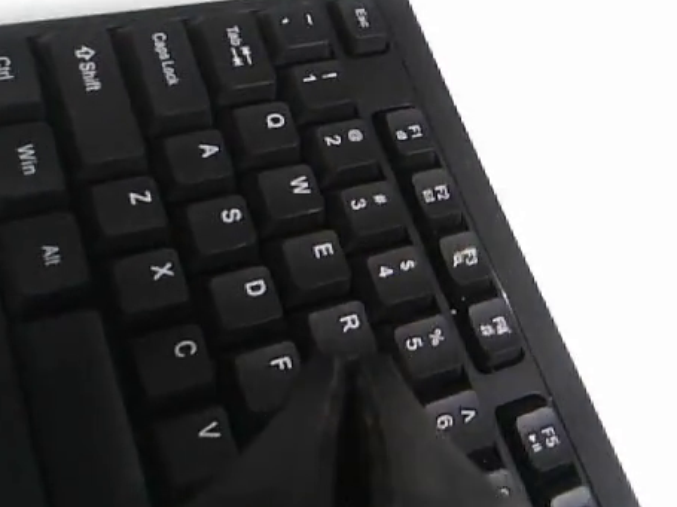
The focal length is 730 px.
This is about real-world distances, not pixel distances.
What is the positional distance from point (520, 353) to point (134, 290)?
9.6 cm

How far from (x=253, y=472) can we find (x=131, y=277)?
0.094m

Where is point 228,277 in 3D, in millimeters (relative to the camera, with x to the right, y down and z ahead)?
(-25, 5, 169)

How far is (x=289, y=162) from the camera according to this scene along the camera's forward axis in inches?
7.43

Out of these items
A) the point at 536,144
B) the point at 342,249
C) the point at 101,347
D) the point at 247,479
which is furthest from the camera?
the point at 536,144

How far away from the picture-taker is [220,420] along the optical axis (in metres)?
0.158

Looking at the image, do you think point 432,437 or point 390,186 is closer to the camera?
point 432,437

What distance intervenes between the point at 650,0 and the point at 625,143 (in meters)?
0.071

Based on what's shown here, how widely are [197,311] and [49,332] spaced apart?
0.031 metres

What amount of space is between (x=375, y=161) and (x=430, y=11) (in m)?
0.082

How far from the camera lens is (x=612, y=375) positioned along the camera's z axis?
0.708 ft

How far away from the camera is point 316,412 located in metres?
0.095

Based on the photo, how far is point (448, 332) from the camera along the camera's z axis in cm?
17.9

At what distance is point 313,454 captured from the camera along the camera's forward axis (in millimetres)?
84

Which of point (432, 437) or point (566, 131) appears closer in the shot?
point (432, 437)

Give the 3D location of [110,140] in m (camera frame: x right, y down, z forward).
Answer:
(-0.054, -0.027, 0.175)

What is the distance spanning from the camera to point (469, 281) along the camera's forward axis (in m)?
0.186

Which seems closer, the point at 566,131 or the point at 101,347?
the point at 101,347

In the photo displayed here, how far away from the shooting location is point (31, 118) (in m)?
0.175

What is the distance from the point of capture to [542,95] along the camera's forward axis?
0.814 feet

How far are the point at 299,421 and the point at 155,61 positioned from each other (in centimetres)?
12.4

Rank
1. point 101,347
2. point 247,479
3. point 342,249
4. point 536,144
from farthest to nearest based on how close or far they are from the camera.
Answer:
point 536,144
point 342,249
point 101,347
point 247,479

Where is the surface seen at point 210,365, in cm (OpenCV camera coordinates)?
(-2.8, 2.5, 16.2)
